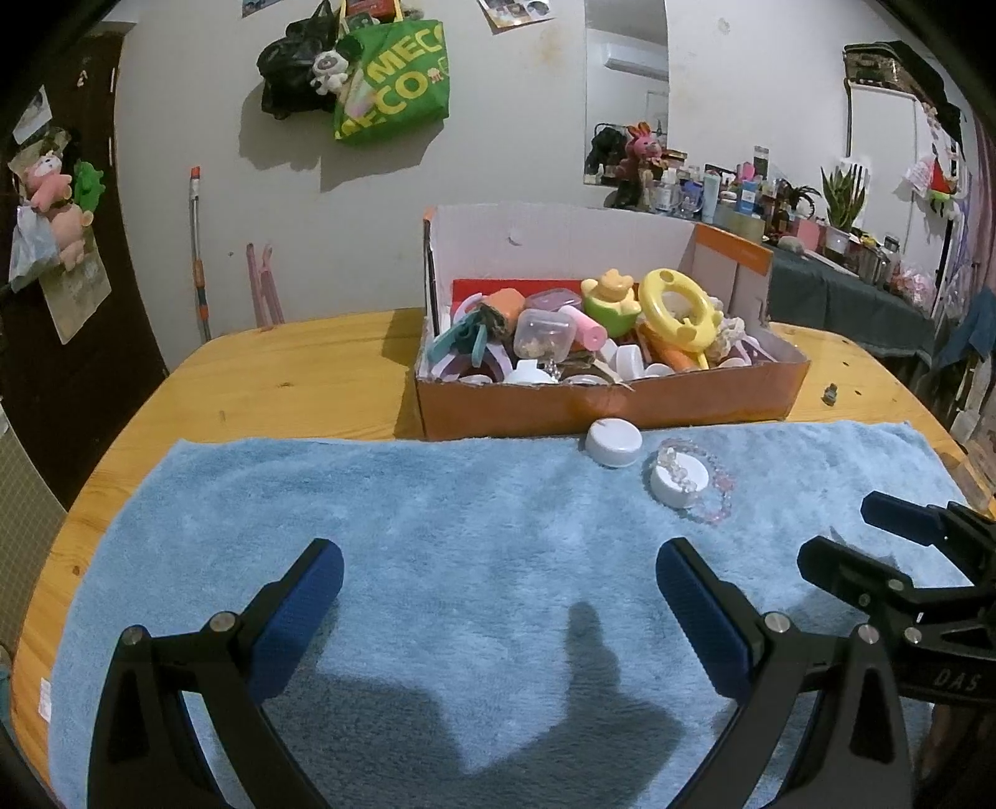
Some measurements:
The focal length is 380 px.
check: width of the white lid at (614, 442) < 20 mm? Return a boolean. False
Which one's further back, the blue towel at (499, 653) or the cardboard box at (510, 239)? That's the cardboard box.
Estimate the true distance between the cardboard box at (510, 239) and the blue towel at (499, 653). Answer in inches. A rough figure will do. Somewhere around 13 in.
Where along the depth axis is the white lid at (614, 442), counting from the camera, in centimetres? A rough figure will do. Looks like 20 cm.
